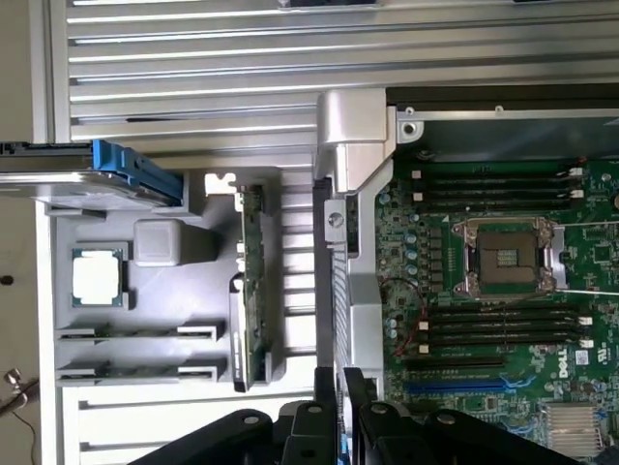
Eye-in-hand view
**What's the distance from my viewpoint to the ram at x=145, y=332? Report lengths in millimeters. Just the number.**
357

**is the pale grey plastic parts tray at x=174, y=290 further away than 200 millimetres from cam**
Yes

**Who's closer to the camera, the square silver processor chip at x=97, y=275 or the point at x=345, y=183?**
point at x=345, y=183

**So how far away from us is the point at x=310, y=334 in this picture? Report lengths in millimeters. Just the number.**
372

